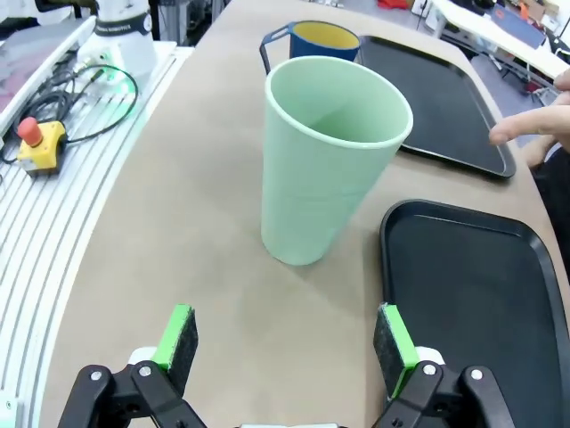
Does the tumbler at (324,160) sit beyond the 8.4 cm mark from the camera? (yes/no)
yes
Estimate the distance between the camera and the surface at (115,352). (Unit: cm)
approximately 21.9 cm
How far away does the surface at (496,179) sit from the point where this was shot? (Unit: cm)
approximately 40.7 cm
